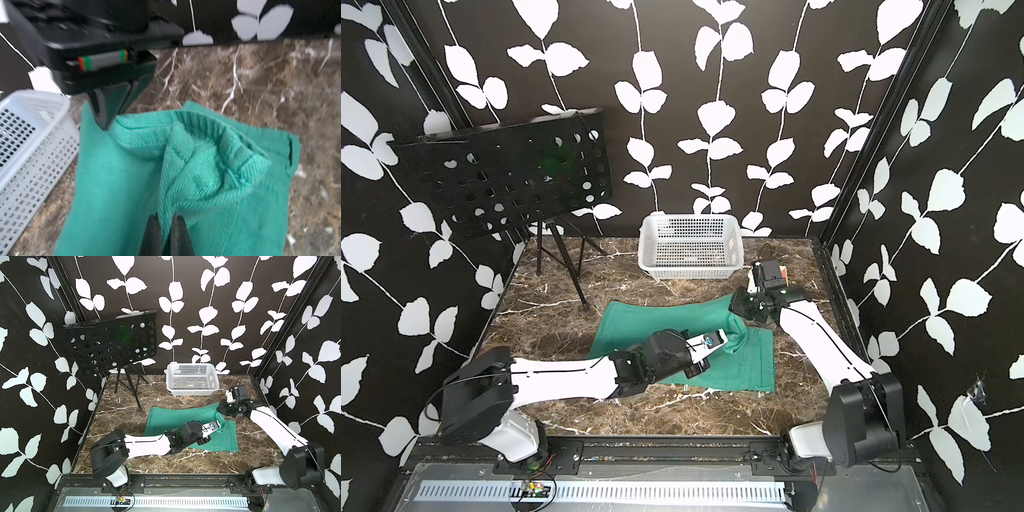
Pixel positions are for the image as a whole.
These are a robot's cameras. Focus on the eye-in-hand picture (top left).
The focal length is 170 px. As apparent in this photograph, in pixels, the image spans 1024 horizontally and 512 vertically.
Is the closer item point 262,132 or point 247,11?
point 262,132

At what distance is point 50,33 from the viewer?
0.289 ft

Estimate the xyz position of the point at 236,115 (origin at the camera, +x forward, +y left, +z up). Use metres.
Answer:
(0.318, -0.120, 0.021)

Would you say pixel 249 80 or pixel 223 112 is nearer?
pixel 223 112

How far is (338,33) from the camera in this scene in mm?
389

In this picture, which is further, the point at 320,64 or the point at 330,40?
the point at 330,40

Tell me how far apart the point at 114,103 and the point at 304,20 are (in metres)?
0.49

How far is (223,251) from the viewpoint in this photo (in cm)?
18.5

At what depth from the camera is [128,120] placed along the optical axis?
16.1 cm

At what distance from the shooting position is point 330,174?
220 mm

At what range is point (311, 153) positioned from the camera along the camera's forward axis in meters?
0.24

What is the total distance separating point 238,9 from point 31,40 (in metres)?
0.49

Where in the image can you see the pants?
(113, 189)

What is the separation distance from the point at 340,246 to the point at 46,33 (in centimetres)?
30.4

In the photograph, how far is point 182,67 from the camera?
18.02 inches

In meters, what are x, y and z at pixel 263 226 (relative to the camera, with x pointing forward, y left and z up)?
(0.200, -0.106, -0.105)

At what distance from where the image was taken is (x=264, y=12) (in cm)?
42.1

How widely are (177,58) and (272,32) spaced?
0.25 m
